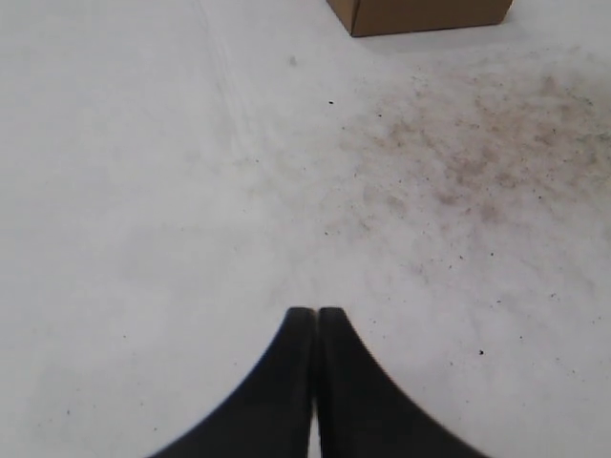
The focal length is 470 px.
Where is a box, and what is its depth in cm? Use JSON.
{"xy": [421, 14], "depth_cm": 39.8}
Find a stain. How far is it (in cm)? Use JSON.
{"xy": [477, 154], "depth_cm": 31.4}
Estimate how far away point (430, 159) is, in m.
0.30
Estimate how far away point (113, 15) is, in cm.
37.3
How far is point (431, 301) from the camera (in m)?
0.23
